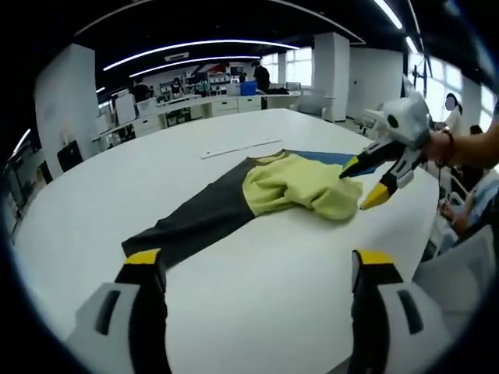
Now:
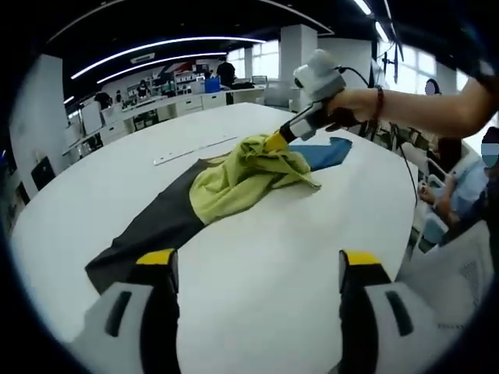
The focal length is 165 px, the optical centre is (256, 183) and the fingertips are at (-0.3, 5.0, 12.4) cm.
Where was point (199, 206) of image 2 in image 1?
[251, 200]
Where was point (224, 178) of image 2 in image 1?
[275, 176]
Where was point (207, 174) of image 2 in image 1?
[258, 172]
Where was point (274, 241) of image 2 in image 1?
[317, 236]
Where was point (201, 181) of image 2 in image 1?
[252, 178]
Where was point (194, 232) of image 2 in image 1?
[244, 222]
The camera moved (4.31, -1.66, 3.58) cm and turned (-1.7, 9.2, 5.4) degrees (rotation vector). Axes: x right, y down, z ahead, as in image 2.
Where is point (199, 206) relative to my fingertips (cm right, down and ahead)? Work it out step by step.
In image 1: (251, 200)
Lens distortion: too large to triangulate
Depth: about 27.3 cm
Right of the camera: about -10.1 cm
Down from the camera: about 4.0 cm
Offset = (right, down, depth) - fingertips = (-10.1, 4.0, 27.3) - (-0.3, 5.0, 12.4) = (-9.8, -1.0, 14.9) cm
Between the fingers? no
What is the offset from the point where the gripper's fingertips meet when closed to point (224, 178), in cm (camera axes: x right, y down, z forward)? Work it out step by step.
In image 1: (275, 176)
Lens distortion: small
With the camera's turn undone = (275, 176) rotated by (1.7, -9.2, -5.4) degrees = (247, 171)
Shift in x = 247 - 224 = 23 px
Pixels from centre = 247 - 256 = -9 px
Depth = (focal length * move right - pixels from centre * move ahead) / shift = (165 * 4.31 - (-9) * 3.58) / 23 = (711.15 - (-32.22)) / 23 = 743.37 / 23 = 32.3 cm
Right of the camera = (x - centre x) * depth / focal length = (224 - 256) * 32.3 / 165 = -6.3 cm
Down from the camera = (y - centre y) * depth / focal length = (178 - 183) * 32.3 / 165 = -1.0 cm
Offset = (right, down, depth) - fingertips = (-6.3, -1.0, 32.3) - (-0.3, 5.0, 12.4) = (-6.0, -6.0, 19.9) cm
Between the fingers? no
